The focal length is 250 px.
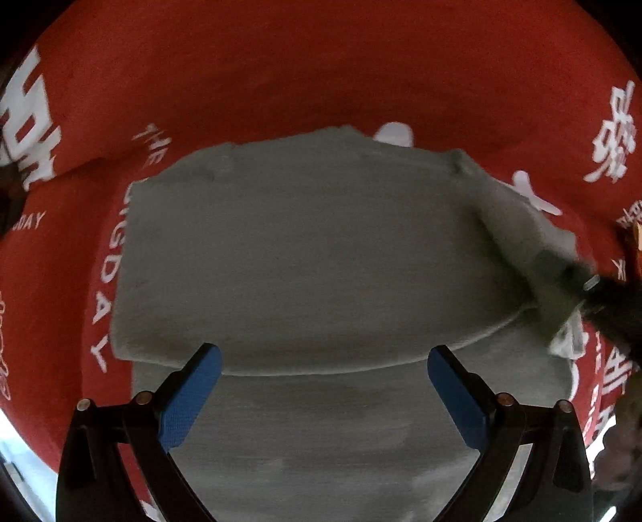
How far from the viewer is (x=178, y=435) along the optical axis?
6.2cm

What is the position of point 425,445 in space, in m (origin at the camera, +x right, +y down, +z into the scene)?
(0.072, 0.116, 0.124)

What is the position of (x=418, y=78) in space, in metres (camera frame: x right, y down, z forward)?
(0.083, -0.158, 0.148)

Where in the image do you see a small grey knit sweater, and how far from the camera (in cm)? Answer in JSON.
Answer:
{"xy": [305, 257], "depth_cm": 16.0}

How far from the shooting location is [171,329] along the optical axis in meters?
0.14

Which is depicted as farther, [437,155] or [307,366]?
[437,155]

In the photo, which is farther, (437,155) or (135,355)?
(437,155)

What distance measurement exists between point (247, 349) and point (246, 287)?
0.04 m

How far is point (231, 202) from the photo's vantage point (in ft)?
0.56

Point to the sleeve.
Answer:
[522, 225]

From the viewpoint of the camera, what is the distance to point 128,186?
0.20 m

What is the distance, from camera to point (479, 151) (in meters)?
0.21

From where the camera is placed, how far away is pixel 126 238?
162mm

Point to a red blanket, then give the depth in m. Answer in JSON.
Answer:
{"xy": [321, 72], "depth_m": 0.153}

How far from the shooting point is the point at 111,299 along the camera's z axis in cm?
16.3

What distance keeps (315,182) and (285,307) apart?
0.325 feet

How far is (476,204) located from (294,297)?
180 mm

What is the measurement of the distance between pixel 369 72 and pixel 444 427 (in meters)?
0.27

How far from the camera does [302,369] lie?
13.9 centimetres

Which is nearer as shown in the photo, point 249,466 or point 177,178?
point 249,466
